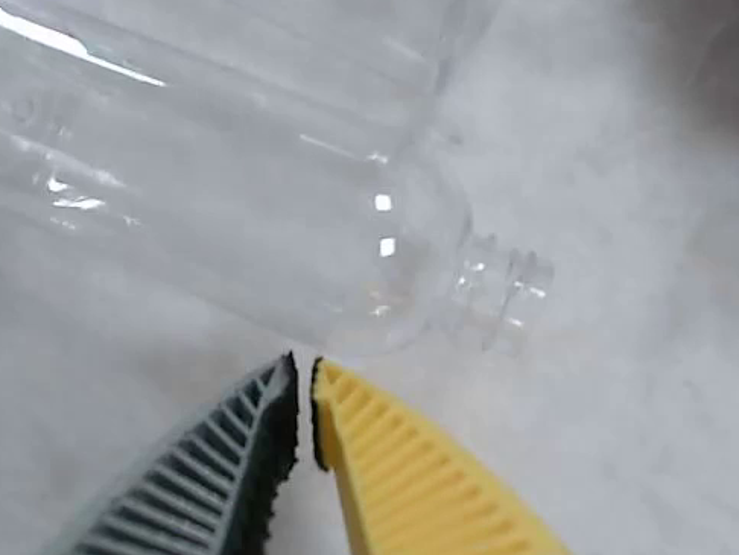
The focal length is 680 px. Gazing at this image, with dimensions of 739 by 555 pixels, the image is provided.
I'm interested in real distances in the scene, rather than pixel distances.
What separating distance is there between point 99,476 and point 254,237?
0.195 feet

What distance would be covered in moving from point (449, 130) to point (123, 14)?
7.8 centimetres

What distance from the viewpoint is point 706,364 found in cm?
13.9

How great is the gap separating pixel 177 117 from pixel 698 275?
114 millimetres

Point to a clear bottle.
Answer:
(206, 195)

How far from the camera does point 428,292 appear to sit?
0.461ft

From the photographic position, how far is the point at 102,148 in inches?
5.88

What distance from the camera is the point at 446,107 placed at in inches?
5.71

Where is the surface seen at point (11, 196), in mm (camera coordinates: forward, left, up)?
(150, 80, 18)

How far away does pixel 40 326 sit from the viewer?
0.483ft

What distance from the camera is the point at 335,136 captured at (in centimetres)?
14.6

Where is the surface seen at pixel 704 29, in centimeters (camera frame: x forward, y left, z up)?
(14.5, -7.0, 5.2)

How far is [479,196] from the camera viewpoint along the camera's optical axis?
142mm

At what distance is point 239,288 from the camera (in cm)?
14.3

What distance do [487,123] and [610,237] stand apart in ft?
0.112
